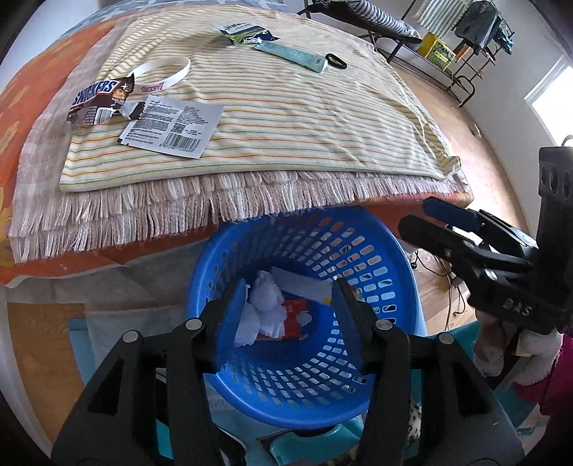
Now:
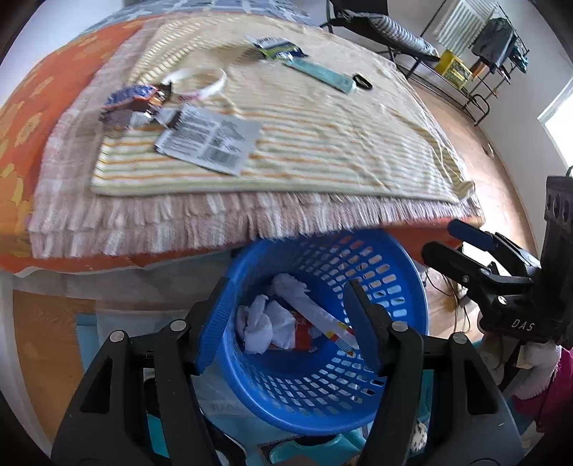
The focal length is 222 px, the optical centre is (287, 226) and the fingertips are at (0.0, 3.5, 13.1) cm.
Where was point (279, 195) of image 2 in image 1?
[242, 176]
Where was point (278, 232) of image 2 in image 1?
[241, 213]
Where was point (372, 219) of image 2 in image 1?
[347, 196]
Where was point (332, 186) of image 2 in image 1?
[300, 163]
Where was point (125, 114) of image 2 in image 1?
[90, 110]
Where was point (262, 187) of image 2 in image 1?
[224, 168]
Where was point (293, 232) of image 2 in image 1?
[257, 212]
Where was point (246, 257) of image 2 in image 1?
[217, 245]
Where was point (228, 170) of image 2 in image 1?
[188, 154]
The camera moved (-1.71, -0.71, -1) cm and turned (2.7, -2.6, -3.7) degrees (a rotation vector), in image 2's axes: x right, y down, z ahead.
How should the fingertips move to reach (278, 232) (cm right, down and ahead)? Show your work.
In image 1: (241, 213)
Lens distortion: small
With the camera's turn undone = (241, 213) rotated by (-2.7, 2.6, 3.7) degrees = (252, 221)
Disparity in x = 252 − 278 = -26 px
Pixels from centre = 252 − 287 = -35 px
Depth = (focal length × move right − pixels from centre × move ahead) ÷ disparity = (222 × (-1.71) − (-35) × (-1)) ÷ (-26) = (-379.62 − 35) ÷ (-26) = -414.62 ÷ (-26) = 15.9 cm
Right of the camera = (x − centre x) × depth ÷ focal length = (278 − 287) × 15.9 ÷ 222 = -0.6 cm
Down from the camera = (y − centre y) × depth ÷ focal length = (232 − 226) × 15.9 ÷ 222 = 0.4 cm
Offset = (right, down, depth) − fingertips = (-0.6, 0.4, 15.9) − (0.0, 3.5, 13.1) = (-0.6, -3.1, 2.8) cm
Between the fingers? no
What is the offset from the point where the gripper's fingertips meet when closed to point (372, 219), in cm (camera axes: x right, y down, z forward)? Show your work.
In image 1: (347, 196)
Lens distortion: too large to triangulate
Depth by eye ≈ 19.3 cm
Right of the camera ≈ 7.9 cm
Down from the camera ≈ -0.6 cm
Offset = (right, down, depth) − fingertips = (7.9, -0.6, 19.3) − (0.0, 3.5, 13.1) = (7.9, -4.1, 6.2) cm
Between the fingers? no
